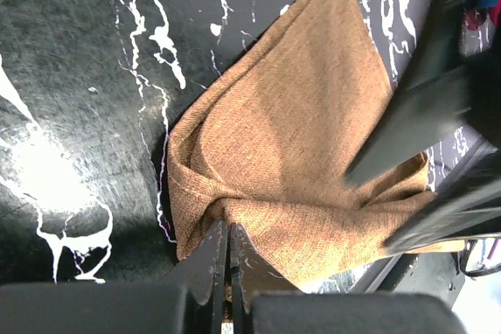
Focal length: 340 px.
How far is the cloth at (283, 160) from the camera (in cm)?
18.0
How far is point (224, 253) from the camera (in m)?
0.114
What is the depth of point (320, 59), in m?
0.218
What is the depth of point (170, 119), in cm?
14.9
